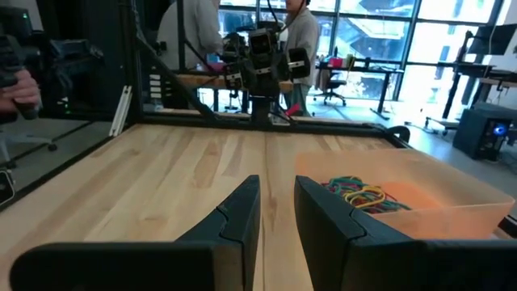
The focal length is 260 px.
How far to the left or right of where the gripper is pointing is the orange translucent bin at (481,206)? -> 26 cm right
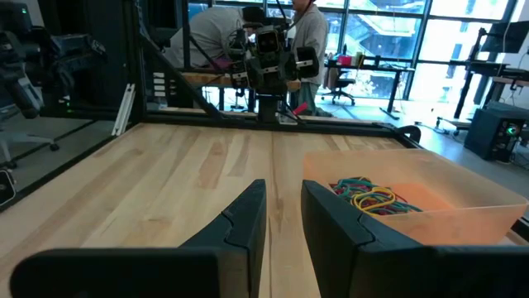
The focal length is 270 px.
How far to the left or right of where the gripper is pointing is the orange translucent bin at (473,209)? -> 23 cm right
